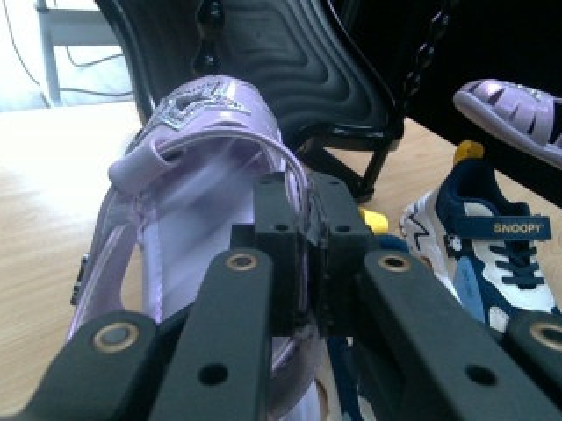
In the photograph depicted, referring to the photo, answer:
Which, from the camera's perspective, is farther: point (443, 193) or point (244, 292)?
point (443, 193)

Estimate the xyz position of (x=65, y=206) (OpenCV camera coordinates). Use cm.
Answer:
(-20.3, -0.4, 35.3)

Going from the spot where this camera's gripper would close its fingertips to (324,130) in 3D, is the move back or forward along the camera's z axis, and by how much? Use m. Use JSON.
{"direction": "forward", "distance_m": 0.237}

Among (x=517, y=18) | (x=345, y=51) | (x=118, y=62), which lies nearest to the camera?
(x=345, y=51)

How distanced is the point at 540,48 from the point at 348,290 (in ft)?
4.263

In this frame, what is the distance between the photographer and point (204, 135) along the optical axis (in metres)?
0.118

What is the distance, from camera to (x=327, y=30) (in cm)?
43.5

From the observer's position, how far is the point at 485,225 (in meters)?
0.333

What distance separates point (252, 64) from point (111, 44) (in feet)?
5.292

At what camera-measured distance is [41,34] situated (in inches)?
57.37

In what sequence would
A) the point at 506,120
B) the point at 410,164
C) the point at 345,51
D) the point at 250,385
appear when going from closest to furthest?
the point at 250,385, the point at 506,120, the point at 345,51, the point at 410,164

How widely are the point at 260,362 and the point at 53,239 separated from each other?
329 mm

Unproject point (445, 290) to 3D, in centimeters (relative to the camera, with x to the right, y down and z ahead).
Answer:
(2.9, 1.4, 6.9)

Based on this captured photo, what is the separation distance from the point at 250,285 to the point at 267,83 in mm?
310

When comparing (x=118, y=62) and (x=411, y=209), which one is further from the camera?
(x=118, y=62)

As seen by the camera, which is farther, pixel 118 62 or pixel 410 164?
pixel 118 62

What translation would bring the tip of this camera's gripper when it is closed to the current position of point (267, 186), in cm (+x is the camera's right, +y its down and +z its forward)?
(-0.6, -0.2, 0.2)

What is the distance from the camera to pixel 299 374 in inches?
3.80

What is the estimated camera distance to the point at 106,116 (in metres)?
0.488

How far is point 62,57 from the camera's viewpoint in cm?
196.4

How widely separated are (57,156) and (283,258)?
1.337 feet

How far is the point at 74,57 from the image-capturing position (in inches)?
79.18

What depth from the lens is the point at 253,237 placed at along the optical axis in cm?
9.3

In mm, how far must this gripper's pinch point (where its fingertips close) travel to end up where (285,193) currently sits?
3

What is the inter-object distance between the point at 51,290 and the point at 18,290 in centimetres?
2.3

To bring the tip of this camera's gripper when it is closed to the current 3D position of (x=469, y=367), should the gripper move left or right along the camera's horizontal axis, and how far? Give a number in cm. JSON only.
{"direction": "right", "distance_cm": 2.4}

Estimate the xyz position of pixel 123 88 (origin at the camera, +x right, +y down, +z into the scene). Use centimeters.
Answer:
(-79.6, -61.8, 190.2)
